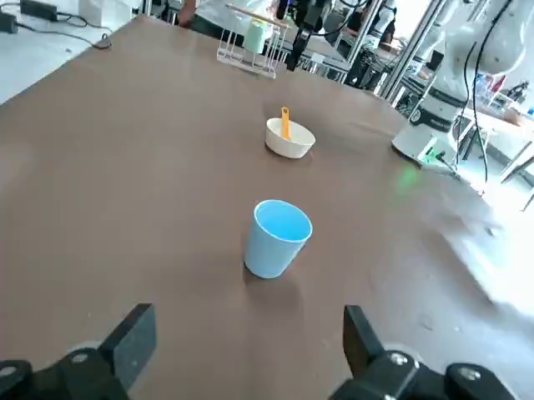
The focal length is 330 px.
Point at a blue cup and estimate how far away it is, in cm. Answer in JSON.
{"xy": [275, 242], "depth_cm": 37.2}
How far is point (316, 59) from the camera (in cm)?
206.3
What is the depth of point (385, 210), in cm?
68.7
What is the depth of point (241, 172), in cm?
62.0
